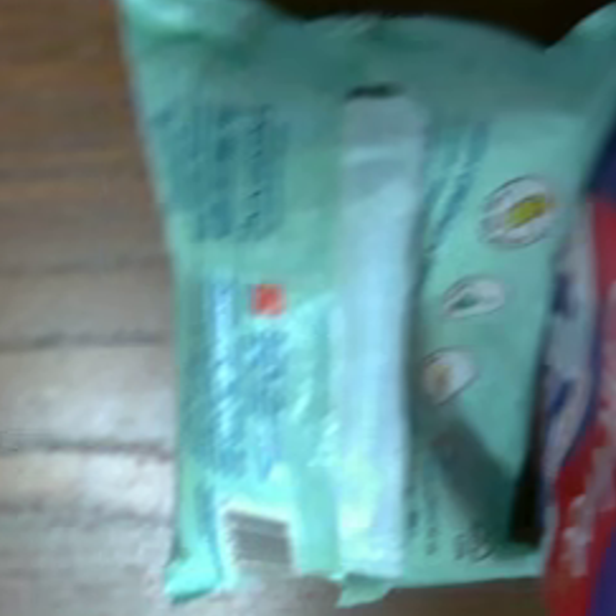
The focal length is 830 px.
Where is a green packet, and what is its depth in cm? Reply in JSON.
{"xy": [376, 145], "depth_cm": 12.1}
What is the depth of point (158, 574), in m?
0.204
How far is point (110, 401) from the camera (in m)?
0.182
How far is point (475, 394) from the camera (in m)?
0.148
